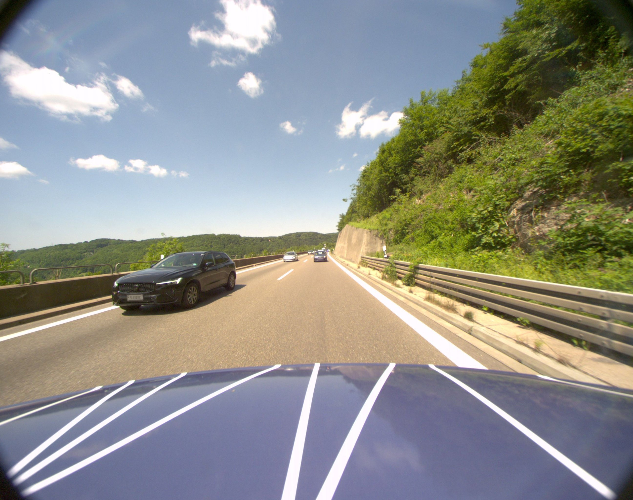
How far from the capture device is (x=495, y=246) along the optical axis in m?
7.38

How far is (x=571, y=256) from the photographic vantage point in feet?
17.0

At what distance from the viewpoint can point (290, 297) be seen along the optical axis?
7.82 metres

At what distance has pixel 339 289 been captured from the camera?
30.2 ft

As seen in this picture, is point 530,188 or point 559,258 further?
point 530,188

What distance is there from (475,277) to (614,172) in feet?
11.7

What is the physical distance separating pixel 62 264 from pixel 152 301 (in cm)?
1158

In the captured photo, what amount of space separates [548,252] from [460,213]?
5141 mm

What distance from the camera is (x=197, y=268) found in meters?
7.93

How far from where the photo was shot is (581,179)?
18.9ft

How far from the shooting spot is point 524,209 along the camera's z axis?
272 inches

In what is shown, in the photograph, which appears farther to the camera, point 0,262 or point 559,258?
point 0,262

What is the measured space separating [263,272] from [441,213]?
13256mm

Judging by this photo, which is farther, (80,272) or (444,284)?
(80,272)

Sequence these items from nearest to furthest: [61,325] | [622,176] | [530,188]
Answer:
[622,176] < [61,325] < [530,188]

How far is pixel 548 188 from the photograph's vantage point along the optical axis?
6.02 m

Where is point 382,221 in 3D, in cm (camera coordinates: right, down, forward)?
(581, -283, 1995)

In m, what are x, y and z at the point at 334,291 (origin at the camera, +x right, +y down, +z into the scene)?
(0.66, 1.54, 8.73)

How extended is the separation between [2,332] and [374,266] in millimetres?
13488

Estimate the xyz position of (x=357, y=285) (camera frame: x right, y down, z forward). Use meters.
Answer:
(1.80, 1.48, 10.07)

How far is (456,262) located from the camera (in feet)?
27.5

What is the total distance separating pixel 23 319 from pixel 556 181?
563 inches

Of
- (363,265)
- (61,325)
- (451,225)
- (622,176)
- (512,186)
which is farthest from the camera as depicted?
(363,265)
